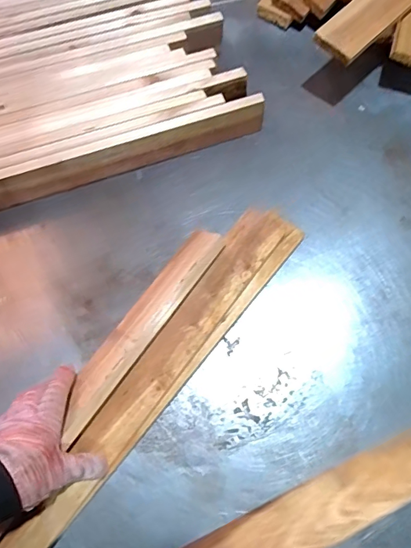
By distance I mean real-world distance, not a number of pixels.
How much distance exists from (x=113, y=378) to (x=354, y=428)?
0.932 feet

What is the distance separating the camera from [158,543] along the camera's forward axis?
1.464ft

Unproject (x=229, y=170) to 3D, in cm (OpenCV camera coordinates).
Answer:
(3.6, -14.6, 61.3)

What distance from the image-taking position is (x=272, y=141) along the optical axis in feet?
2.058

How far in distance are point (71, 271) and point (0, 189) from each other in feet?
0.439

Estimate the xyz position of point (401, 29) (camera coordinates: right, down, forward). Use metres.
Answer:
(0.275, -0.340, 0.595)

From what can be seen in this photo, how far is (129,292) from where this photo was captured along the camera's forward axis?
55.0 cm

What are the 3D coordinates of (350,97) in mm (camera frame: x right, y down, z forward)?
(223, -267, 646)

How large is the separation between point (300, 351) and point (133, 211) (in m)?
0.292

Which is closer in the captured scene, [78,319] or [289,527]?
[289,527]

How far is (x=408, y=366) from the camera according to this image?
50.2 centimetres

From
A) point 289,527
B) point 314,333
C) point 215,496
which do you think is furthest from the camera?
point 314,333

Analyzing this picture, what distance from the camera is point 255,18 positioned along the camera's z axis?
2.329 ft

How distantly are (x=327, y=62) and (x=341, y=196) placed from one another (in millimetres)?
240

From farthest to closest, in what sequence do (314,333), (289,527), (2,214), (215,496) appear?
(2,214)
(314,333)
(215,496)
(289,527)

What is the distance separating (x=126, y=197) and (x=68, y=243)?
9.9 cm

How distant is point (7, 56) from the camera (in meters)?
0.617

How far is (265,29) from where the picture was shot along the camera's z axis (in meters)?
0.703

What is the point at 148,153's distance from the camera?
59.2 cm

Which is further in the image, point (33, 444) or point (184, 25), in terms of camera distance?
point (184, 25)

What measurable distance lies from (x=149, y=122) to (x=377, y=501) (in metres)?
0.512

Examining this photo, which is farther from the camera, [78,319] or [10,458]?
[78,319]

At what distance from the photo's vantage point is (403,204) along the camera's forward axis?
581 mm
